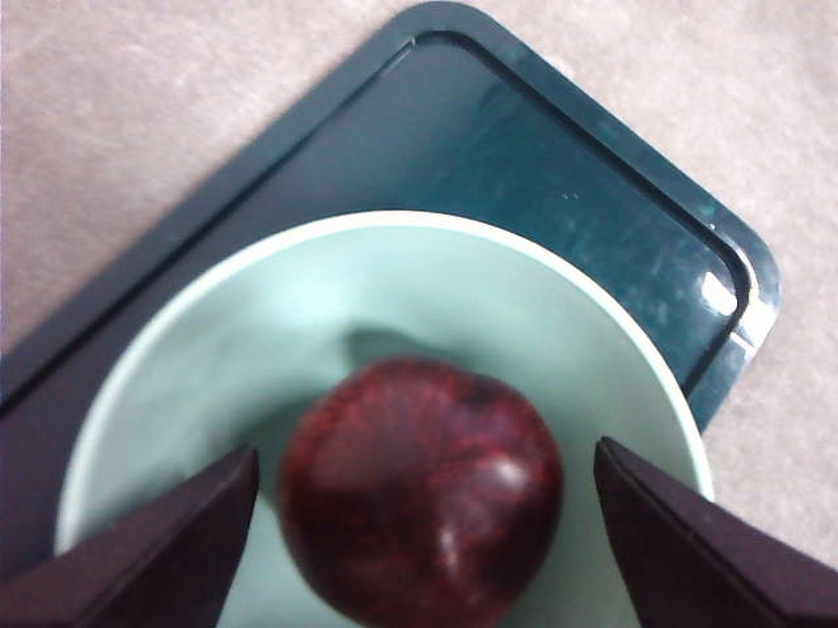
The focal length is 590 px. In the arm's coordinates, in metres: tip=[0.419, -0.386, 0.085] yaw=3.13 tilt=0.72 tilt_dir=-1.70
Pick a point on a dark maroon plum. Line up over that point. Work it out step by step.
Dark maroon plum: pixel (419, 491)
Where the gripper would land: (433, 457)
Error right in the image: about -0.004 m
Error up in the image: about -0.007 m
Image right, in the arm's axes = (cos(yaw), sin(yaw)) = (cos(3.13), sin(3.13)) = (-1.000, 0.012)
Image up, in the arm's axes = (-sin(yaw), cos(yaw)) = (-0.012, -1.000)
Move = error right * image right + error up * image up = -0.004 * (-1.000, 0.012) + (-0.007) * (-0.012, -1.000) = (0.004, 0.007) m
Target = tip + move = (0.419, -0.386) + (0.004, 0.007) = (0.423, -0.379) m
Distance to move = sqrt(0.004^2 + 0.007^2) = 0.008 m
Lined up to begin with (within 0.02 m)? 0.008 < 0.02, so yes
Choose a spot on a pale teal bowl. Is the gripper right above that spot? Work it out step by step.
Pale teal bowl: pixel (235, 352)
Where the gripper would land: (433, 457)
Error right in the image: about -0.044 m
Error up in the image: about 0.025 m
Image right, in the arm's axes = (cos(yaw), sin(yaw)) = (cos(3.13), sin(3.13)) = (-1.000, 0.012)
Image up, in the arm's axes = (-sin(yaw), cos(yaw)) = (-0.012, -1.000)
Move = error right * image right + error up * image up = -0.044 * (-1.000, 0.012) + 0.025 * (-0.012, -1.000) = (0.044, -0.026) m
Target = tip + move = (0.419, -0.386) + (0.044, -0.026) = (0.463, -0.412) m
Distance to move = sqrt(0.044^2 + (-0.026)^2) = 0.051 m
Lined up (within 0.02 m)? 0.051 >= 0.02, so no
